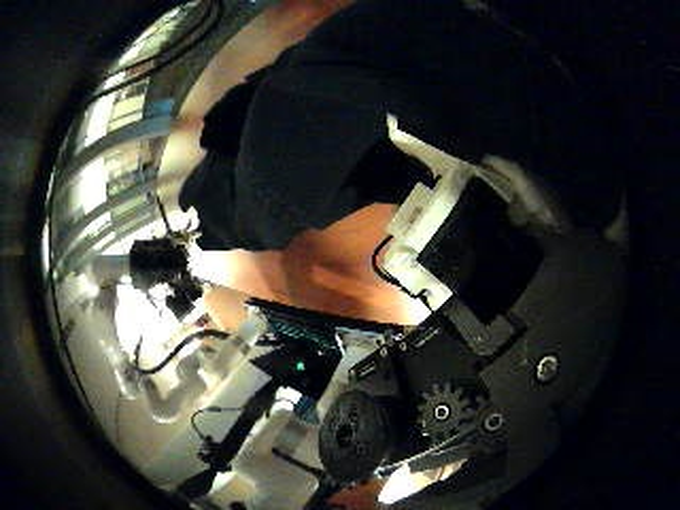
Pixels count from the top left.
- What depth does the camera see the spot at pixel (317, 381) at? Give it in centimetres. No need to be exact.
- ~44 centimetres
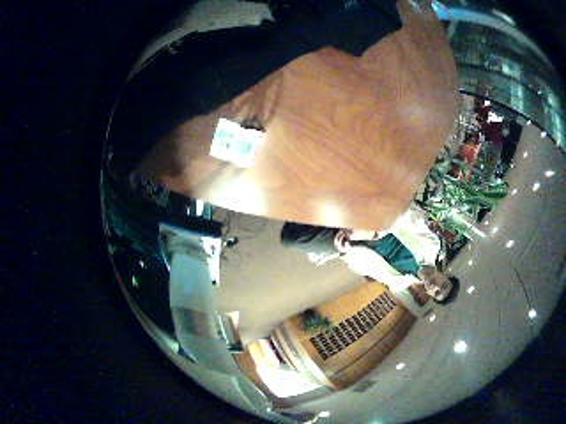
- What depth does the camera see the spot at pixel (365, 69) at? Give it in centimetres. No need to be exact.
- ~13 centimetres
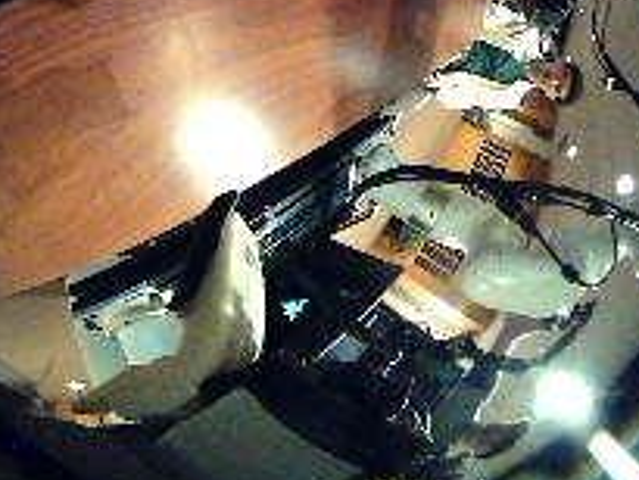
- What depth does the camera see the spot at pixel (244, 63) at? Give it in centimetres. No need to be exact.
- ~9 centimetres
